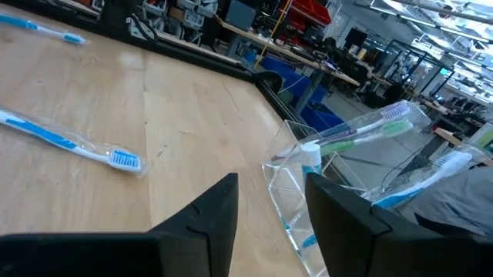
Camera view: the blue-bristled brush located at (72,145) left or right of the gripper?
Left

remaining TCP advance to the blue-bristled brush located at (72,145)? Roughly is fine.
Approximately 13 centimeters

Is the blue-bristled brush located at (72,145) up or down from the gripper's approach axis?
Down

